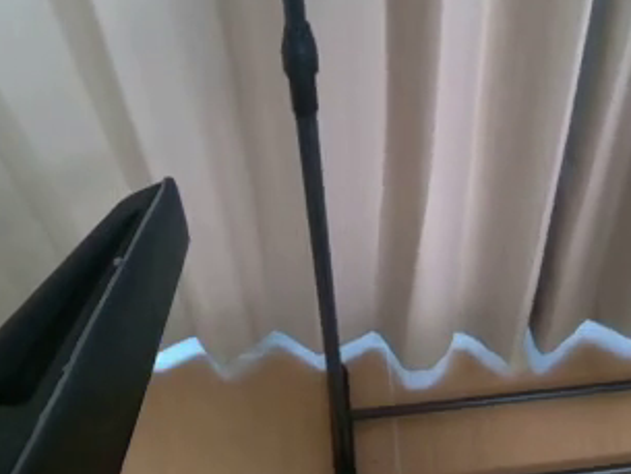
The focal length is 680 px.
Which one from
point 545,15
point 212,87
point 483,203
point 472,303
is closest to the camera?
point 545,15

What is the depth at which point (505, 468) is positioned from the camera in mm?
1211

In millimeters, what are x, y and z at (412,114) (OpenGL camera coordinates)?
(139, 175, -958)

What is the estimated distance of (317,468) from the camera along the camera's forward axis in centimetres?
126.8

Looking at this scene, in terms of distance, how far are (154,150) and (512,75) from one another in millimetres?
525

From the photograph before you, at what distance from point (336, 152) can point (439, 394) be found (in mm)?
580

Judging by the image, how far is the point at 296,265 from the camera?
1233 mm

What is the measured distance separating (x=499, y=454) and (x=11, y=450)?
1231 millimetres

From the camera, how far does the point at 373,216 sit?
115.3cm

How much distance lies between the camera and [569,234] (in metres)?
1.106

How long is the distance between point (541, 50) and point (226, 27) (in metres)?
0.423

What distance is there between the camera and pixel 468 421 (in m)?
1.289

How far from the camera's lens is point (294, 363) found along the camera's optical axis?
1440 millimetres

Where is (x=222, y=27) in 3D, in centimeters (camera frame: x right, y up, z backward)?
(-12.3, 28.1, -92.6)

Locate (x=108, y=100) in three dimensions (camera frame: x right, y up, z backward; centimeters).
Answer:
(-28.3, 19.0, -97.1)

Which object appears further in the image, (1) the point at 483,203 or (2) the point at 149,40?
(1) the point at 483,203

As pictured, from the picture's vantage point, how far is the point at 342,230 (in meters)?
1.159

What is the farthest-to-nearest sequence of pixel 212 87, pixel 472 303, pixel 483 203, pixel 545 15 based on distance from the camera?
pixel 472 303, pixel 483 203, pixel 212 87, pixel 545 15

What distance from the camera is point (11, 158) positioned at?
1.075 metres

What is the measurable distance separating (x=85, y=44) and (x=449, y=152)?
522 mm

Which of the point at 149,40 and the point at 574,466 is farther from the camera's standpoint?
the point at 574,466

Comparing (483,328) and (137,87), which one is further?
(483,328)

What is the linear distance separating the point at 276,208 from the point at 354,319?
1.050ft
